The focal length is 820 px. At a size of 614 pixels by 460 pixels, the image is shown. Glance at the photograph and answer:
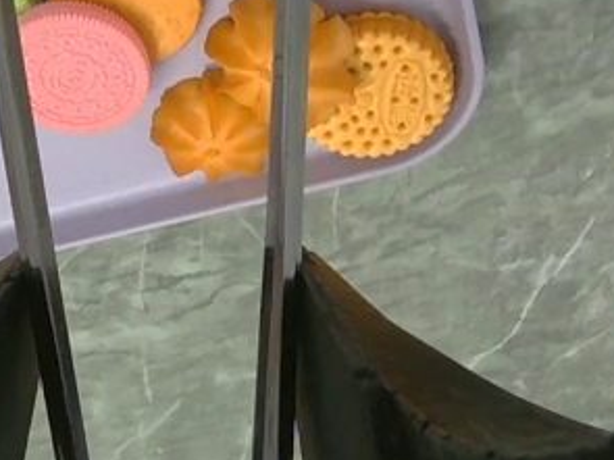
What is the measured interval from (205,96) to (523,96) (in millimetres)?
100

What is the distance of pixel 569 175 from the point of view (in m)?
0.291

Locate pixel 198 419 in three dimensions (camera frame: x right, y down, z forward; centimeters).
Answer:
(-5.3, 9.2, 40.2)

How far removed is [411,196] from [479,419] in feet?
0.725

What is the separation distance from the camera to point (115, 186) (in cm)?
28.1

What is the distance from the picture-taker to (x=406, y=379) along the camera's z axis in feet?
0.296

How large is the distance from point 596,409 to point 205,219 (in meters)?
0.216

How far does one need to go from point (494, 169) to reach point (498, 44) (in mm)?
52

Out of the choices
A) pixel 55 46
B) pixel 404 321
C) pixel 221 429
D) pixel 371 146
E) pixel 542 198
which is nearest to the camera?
pixel 55 46

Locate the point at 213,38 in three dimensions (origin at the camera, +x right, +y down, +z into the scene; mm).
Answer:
(-27, -55, 231)

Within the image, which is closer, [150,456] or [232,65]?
[232,65]

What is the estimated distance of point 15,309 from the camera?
120 millimetres

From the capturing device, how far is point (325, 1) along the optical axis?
0.755 feet

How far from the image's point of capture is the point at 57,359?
12.7 cm

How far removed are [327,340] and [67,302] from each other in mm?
252

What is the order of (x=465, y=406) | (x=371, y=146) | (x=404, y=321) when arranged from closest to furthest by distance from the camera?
(x=465, y=406) → (x=371, y=146) → (x=404, y=321)

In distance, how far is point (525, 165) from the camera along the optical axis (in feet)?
0.941

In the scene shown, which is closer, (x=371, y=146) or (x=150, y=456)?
(x=371, y=146)

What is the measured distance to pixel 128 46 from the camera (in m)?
0.220

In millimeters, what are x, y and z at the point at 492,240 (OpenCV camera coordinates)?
(67, 3, 315)

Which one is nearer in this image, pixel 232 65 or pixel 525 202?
pixel 232 65

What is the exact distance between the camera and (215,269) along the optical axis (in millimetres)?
320

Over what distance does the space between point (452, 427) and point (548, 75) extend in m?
0.206
